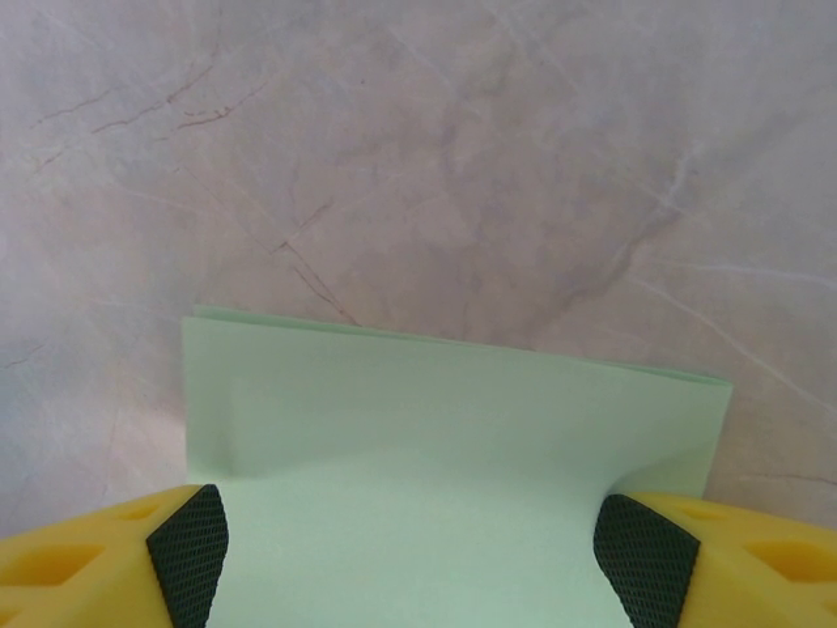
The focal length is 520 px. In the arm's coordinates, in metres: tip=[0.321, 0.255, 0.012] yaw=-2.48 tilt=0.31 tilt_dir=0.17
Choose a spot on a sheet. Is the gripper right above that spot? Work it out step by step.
Sheet: pixel (444, 419)
Going straight down, the gripper lands at: (428, 489)
Error right in the picture ≈ 0.003 m
Error up in the picture ≈ 0.017 m
Picture right, in the arm's axes = (cos(yaw), sin(yaw)) = (cos(-2.48), sin(-2.48)) = (-0.789, -0.614)
Picture up, in the arm's axes = (-sin(yaw), cos(yaw)) = (0.614, -0.789)
Move = error right · picture right + error up · picture up = 0.003 · (-0.789, -0.614) + 0.017 · (0.614, -0.789) = (0.008, -0.015) m
Goal = tip + move = (0.321, 0.255) + (0.008, -0.015) = (0.329, 0.240) m
Length of the move = √(0.008² + (-0.015)²) = 0.017 m
Lined up (within 0.02 m)? 0.017 < 0.02, so yes
